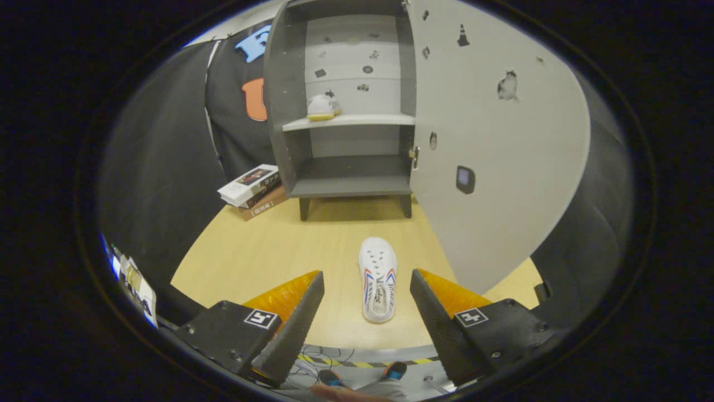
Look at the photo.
**Question:** Tell me the distance from the viewpoint to the shoe cabinet @ (284,100). (Unit: m)
**Answer:** 0.375 m

**Question:** Report the depth value at the light shelf @ (349,120). (Unit: m)
**Answer:** 0.376 m

**Question:** Can you tell how far the spot at (380,103) is from the camera (m)?
**Answer:** 0.544 m

**Question:** Who's closer to the camera, the spot at (217,235) or the spot at (460,106)?
**Answer:** the spot at (460,106)

